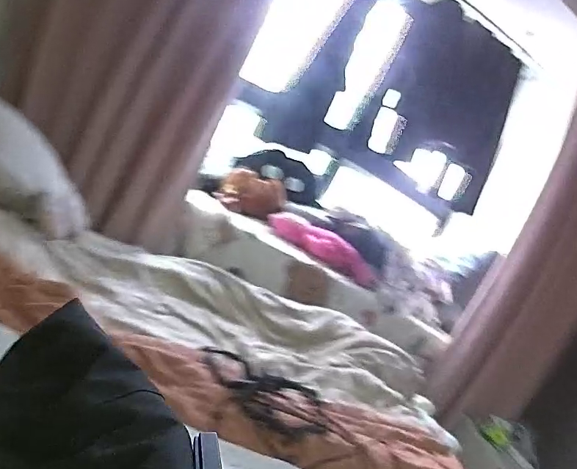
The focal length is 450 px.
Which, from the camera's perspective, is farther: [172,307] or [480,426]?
[480,426]

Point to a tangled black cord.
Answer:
[263, 391]

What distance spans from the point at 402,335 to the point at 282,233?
62.2cm

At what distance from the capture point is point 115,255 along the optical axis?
1080 millimetres

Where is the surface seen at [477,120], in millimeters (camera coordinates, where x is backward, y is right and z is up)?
(-1891, 868, 540)

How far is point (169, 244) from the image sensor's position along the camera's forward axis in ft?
4.770

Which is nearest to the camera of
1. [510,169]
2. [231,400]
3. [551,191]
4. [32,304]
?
[32,304]

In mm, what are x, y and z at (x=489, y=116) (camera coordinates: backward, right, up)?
(-1888, 931, 569)

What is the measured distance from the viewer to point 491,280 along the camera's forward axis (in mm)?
1681

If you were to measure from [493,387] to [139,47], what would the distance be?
1.819 m

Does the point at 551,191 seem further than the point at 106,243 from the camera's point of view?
Yes

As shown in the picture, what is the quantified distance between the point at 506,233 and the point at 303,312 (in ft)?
4.239

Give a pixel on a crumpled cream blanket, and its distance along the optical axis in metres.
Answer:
(256, 310), 1.189 metres

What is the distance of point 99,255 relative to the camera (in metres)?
1.040

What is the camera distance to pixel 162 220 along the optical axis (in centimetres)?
141.0

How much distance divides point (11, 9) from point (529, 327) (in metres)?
2.228

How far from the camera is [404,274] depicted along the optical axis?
1.788 m

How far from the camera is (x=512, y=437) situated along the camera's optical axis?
1.589 metres

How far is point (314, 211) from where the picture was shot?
194.4 centimetres
